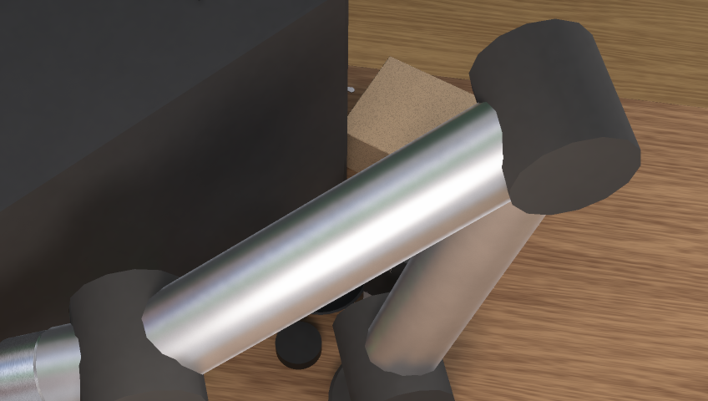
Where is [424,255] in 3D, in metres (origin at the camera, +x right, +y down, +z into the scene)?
(0.060, 0.046, 1.057)

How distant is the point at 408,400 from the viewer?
3.880 feet

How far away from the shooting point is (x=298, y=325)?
137.3 centimetres

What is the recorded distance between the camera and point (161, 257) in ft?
4.26

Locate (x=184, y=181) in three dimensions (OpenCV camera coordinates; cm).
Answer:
(-16.6, -1.8, 122.3)

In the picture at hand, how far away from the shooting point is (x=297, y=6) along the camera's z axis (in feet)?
3.84

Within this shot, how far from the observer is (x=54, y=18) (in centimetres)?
116.0

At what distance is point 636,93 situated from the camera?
2421 millimetres

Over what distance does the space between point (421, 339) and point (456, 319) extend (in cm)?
4.7

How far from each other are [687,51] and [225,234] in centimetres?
141.4

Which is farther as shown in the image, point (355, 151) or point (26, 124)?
point (355, 151)

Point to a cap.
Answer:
(298, 345)

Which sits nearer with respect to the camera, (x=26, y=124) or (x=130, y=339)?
(x=130, y=339)

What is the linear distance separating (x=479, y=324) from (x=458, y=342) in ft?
0.11

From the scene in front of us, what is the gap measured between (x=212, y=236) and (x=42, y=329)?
8.23 inches

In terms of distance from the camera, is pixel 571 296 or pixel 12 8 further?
pixel 571 296

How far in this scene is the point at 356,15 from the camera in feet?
8.26

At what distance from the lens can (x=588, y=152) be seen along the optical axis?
86.6 cm
